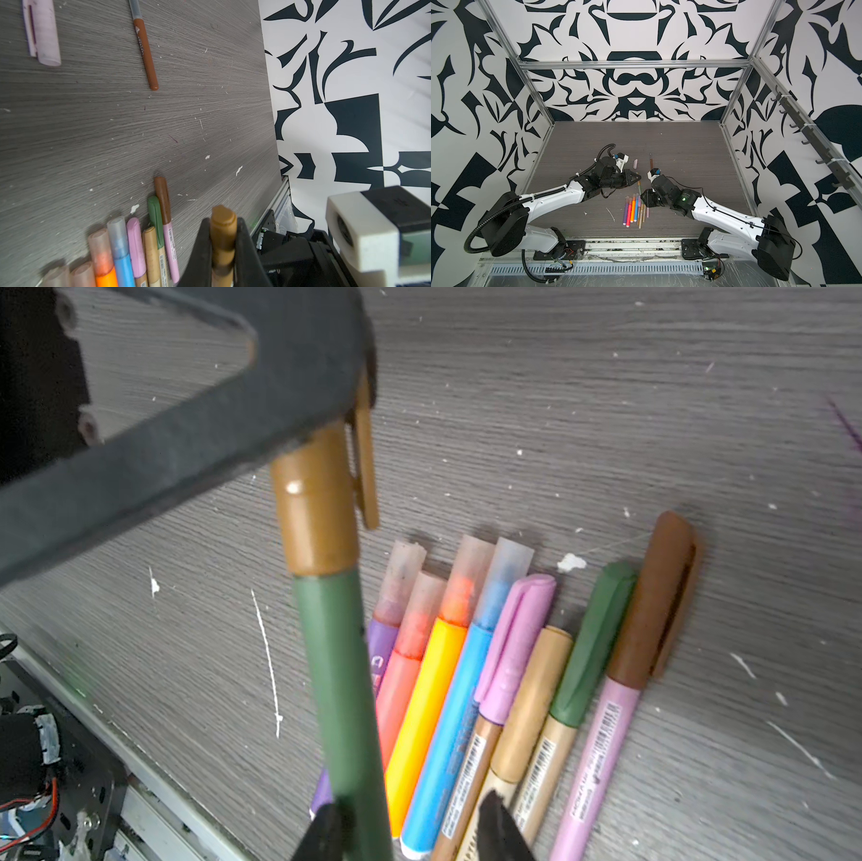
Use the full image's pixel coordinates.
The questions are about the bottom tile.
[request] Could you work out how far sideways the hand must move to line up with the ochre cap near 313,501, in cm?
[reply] Just about 1.5 cm left.
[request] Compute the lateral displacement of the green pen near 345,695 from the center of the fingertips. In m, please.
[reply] That's 0.012 m left.
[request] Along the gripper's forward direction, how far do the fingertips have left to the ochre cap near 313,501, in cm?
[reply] Close to 1.0 cm.
